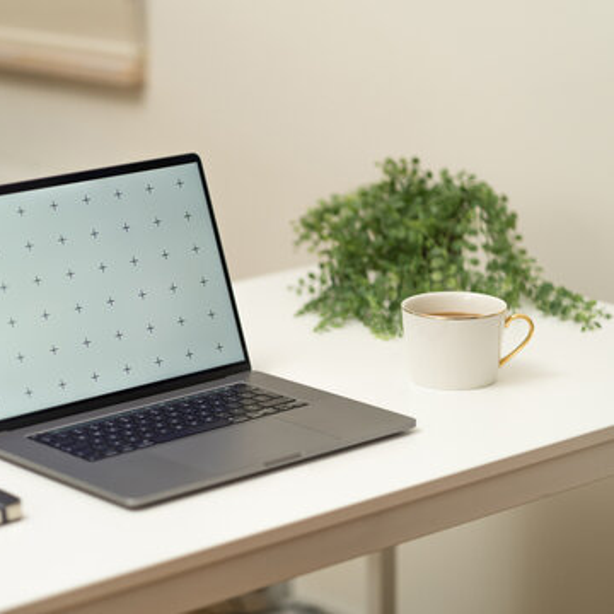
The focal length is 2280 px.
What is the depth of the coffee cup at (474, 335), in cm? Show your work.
Endpoints: (402, 334), (534, 334)
Actual size ≈ 14.1 cm
Apparent size = 534 - 402 = 132 px
Depth = focal length · actual size / apparent size = 2280 · 14.1 / 132 = 243.5 cm
